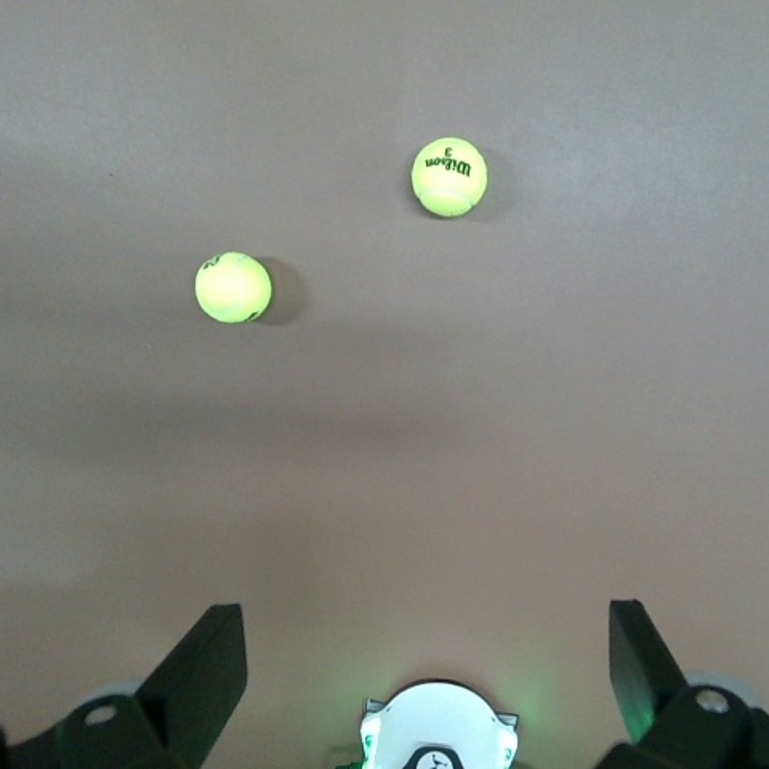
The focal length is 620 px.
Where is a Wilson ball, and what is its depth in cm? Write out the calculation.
Position in the image: (449, 177)
Opposite edges: (449, 138), (449, 217)
Span in pixels = 217 − 138 = 79 px
Real span ≈ 6.7 cm
Depth = focal length × real span ÷ span in pixels = 620 × 6.7 ÷ 79 = 52.6 cm
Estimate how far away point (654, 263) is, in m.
0.609
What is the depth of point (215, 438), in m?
0.667
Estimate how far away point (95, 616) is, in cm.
72.6
